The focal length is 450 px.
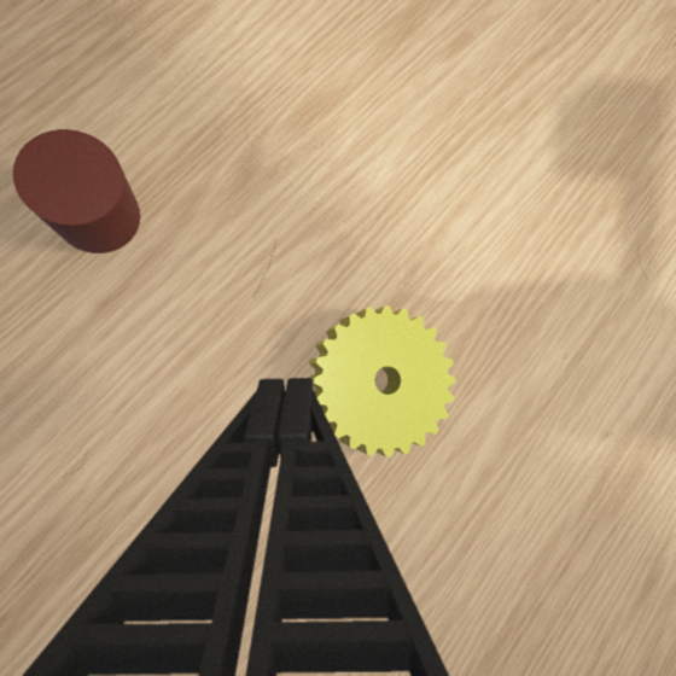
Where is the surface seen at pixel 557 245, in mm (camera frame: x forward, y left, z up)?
(201, -98, 41)

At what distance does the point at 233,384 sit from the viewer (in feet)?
0.52

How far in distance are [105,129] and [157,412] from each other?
100 millimetres

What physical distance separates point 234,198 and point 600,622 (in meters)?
0.23

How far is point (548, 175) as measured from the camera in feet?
0.67

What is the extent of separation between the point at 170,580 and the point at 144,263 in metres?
0.12

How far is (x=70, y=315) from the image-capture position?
0.15m

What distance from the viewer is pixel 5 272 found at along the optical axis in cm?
14.4

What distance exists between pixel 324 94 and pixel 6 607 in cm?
20.7

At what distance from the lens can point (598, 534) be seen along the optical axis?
19.4 cm

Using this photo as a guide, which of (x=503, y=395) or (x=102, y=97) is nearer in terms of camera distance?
(x=102, y=97)

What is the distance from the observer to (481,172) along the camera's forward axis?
19.4 centimetres

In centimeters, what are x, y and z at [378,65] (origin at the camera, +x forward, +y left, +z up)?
(18.5, -1.7, 11.3)

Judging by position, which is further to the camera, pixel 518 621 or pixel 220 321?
pixel 518 621

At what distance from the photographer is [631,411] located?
20.4 cm

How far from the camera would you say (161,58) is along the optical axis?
16.2cm
